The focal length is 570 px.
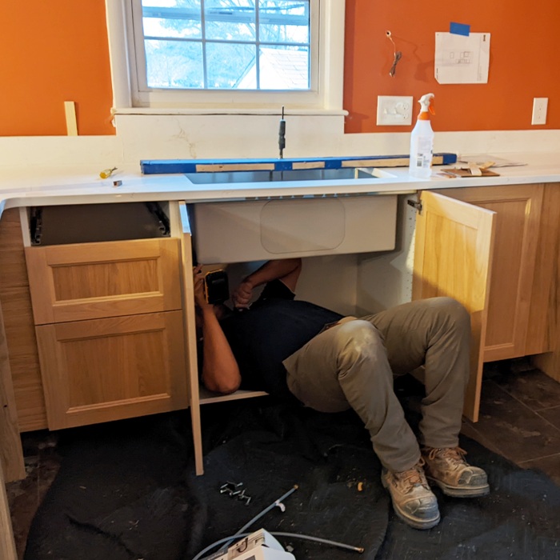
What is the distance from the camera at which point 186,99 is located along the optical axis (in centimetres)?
211

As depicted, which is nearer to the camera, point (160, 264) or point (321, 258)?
point (160, 264)

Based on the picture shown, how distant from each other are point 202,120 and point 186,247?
920 millimetres

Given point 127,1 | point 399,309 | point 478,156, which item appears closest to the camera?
point 399,309

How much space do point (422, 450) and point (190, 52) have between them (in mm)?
1582

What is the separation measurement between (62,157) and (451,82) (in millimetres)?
1551

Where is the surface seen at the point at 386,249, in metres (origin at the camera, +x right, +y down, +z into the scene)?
(0.34, -0.10, 1.85)

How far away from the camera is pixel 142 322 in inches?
65.0

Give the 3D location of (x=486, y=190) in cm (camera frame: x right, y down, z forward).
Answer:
(65, -28, 180)

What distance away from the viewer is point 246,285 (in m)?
1.78

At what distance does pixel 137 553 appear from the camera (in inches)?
51.9

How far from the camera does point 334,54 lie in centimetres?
216

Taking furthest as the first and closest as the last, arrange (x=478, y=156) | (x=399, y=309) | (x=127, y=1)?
(x=478, y=156) > (x=127, y=1) > (x=399, y=309)

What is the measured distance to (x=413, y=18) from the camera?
2.23m

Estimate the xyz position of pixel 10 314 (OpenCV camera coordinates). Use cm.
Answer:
(-73, 9, 155)

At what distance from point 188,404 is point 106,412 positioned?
0.25m

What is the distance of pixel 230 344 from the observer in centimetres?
171

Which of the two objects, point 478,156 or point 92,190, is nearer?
point 92,190

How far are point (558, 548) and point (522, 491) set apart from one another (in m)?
0.19

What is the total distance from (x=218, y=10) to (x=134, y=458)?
1.58 m

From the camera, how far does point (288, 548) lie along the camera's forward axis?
4.33 ft

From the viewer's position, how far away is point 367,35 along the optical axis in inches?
86.4

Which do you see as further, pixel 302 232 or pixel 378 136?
pixel 378 136
